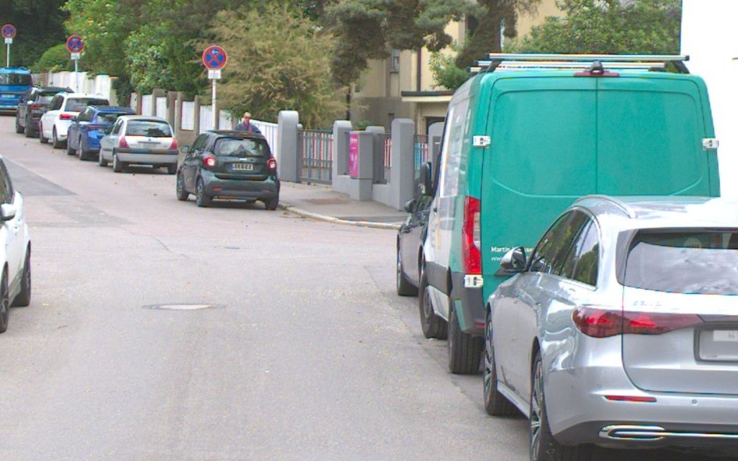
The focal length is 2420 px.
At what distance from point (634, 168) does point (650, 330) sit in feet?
20.0

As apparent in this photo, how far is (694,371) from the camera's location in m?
11.7

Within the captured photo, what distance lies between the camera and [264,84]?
63582 mm

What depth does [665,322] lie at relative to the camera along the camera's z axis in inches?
463

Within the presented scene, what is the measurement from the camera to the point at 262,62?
65.0m

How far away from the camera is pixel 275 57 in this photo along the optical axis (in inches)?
2553

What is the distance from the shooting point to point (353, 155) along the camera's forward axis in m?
55.7

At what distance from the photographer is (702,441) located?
11769 millimetres

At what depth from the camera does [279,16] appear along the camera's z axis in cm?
6412

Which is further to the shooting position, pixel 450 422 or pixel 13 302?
pixel 13 302

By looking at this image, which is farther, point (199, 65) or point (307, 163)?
point (199, 65)

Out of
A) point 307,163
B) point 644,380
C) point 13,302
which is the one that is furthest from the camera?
point 307,163

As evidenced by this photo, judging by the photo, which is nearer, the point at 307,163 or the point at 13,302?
the point at 13,302

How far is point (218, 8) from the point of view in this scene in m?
66.1

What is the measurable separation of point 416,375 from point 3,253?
4.88 m

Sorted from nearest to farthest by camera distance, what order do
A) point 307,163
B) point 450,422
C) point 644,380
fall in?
point 644,380
point 450,422
point 307,163

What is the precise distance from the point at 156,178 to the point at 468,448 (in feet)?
141

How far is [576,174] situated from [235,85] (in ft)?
168

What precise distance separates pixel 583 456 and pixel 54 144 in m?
60.7

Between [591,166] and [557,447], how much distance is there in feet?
18.3

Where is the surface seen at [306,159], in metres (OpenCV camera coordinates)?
(-1.53, -1.71, 58.78)

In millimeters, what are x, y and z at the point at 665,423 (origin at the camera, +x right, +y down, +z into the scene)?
(1427, 926, 11675)

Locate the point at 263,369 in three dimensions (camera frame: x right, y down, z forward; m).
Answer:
(-0.80, 1.06, 18.50)
